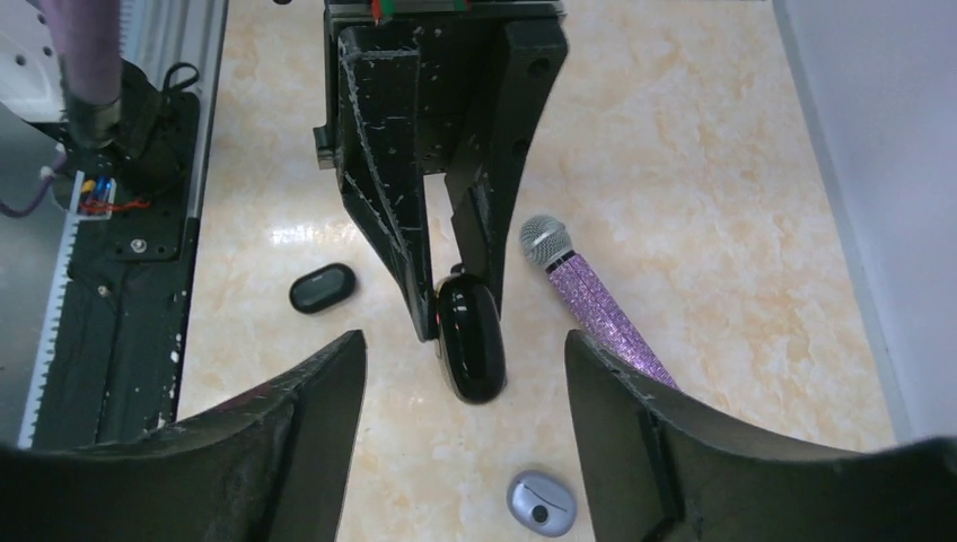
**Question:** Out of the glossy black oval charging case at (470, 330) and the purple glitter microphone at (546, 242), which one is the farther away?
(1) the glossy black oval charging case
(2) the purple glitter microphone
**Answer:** (2) the purple glitter microphone

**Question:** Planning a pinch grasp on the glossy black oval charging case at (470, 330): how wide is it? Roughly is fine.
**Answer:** 24 millimetres

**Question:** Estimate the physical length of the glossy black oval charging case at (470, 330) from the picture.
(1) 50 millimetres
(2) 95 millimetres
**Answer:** (1) 50 millimetres

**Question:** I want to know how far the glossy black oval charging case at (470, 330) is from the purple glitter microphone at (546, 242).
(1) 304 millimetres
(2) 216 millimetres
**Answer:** (1) 304 millimetres

